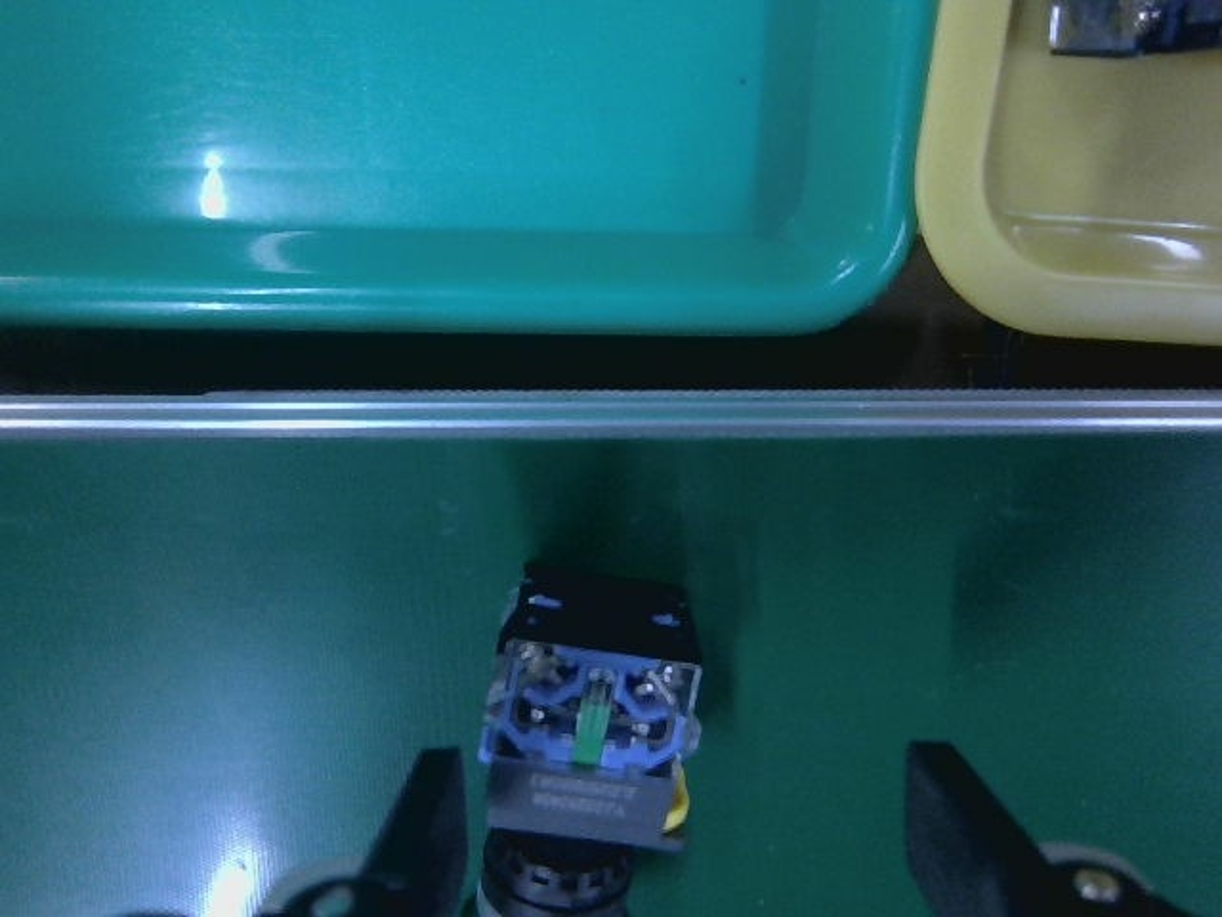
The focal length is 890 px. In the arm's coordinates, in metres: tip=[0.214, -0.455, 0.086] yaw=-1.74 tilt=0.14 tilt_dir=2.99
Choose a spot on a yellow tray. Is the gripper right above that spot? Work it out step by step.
Yellow tray: pixel (1072, 170)
Spot straight below the gripper: (680, 778)
Gap right in the picture ≈ 0.100 m
Gap up in the picture ≈ 0.107 m
Picture right, in the arm's axes = (cos(yaw), sin(yaw)) = (cos(-1.74), sin(-1.74)) = (-0.168, -0.986)
Picture up, in the arm's axes = (-sin(yaw), cos(yaw)) = (0.986, -0.168)
Move = gap right × picture right + gap up × picture up = 0.100 × (-0.168, -0.986) + 0.107 × (0.986, -0.168) = (0.089, -0.117) m
Goal = tip + move = (0.214, -0.455) + (0.089, -0.117) = (0.303, -0.572) m
Length of the move = √(0.089² + (-0.117)²) = 0.147 m
Lined up (within 0.02 m)? 0.147 ≥ 0.02, so no
